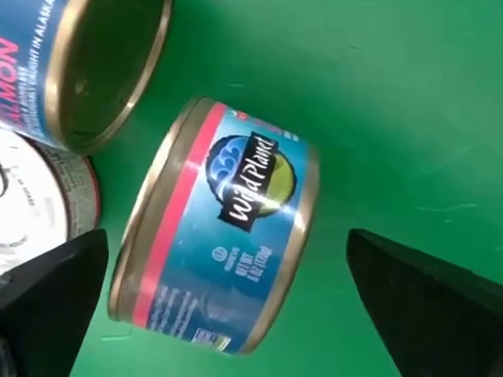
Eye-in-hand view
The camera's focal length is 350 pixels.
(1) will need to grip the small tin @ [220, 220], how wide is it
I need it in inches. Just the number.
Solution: 1.7
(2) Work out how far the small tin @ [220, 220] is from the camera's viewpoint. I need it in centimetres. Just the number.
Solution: 8.7
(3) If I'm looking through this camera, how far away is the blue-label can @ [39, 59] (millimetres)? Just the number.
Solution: 87
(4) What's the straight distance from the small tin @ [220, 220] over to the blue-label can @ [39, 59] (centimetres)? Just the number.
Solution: 6.2
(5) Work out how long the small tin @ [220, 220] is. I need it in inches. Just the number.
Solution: 2.7
